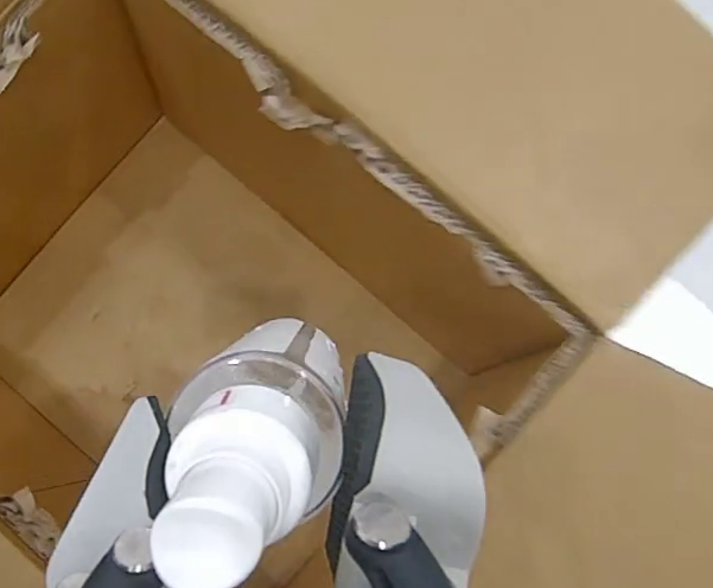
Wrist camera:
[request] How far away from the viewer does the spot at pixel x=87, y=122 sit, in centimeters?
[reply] That's 34.9 cm.
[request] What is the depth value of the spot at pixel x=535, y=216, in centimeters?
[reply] I'd say 26.8 cm.
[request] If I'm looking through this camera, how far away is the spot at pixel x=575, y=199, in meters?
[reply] Around 0.269 m.
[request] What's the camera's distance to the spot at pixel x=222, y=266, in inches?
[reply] About 15.8 in from the camera.
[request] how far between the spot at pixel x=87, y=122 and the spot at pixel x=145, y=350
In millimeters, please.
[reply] Around 151 mm, point to point.
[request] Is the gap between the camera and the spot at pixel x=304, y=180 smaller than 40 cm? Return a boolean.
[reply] True
